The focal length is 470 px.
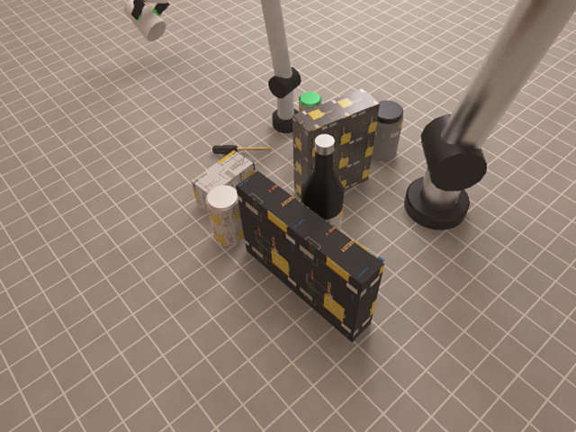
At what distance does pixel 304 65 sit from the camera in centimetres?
140.0

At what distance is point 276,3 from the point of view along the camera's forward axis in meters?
0.983

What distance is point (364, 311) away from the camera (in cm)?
79.0

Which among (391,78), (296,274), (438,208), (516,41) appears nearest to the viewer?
(516,41)

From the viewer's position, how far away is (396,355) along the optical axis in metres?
0.829

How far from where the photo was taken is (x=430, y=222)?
98.4 cm

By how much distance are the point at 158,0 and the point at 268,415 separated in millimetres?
1087

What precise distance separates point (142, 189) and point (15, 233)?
28.1 centimetres

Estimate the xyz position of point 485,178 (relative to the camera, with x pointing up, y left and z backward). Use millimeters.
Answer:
(86, -454, -1091)

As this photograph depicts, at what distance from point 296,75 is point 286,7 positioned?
0.633 m

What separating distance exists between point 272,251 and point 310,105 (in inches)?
14.81

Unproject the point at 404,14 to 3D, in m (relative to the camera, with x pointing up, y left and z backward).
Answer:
(0.666, -0.386, -1.569)

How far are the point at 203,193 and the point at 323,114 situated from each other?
298 mm

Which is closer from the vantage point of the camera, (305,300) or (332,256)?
(332,256)

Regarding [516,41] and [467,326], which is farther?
[467,326]

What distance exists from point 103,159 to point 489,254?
2.983 feet

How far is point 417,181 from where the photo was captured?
3.424 feet

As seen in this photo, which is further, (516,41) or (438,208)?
(438,208)

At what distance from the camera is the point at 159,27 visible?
53.22 inches

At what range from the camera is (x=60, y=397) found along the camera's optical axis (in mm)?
799

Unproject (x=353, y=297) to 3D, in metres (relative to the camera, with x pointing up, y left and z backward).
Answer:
(-0.127, -0.102, -0.739)

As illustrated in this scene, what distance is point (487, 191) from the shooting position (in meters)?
1.066

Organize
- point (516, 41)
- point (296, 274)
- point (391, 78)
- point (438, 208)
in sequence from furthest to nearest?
point (391, 78) → point (438, 208) → point (296, 274) → point (516, 41)
